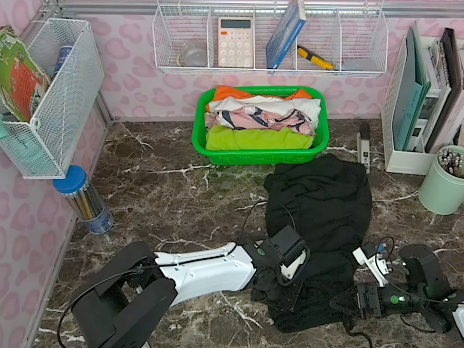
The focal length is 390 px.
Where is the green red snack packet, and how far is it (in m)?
(21, 81), 0.777 m
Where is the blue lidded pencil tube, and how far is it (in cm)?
(86, 202), 88.5 cm
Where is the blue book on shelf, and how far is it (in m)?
(292, 27), 0.877 m
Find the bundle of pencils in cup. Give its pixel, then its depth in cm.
(451, 162), 90.5 cm
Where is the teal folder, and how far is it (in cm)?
(413, 92), 88.6 cm
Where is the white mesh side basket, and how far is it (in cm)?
(42, 147), 74.5 cm
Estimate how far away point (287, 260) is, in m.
0.720
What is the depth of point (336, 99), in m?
1.217
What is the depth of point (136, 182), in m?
1.089
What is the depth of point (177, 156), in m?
1.146
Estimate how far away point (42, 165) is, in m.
0.788
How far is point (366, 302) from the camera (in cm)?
73.6
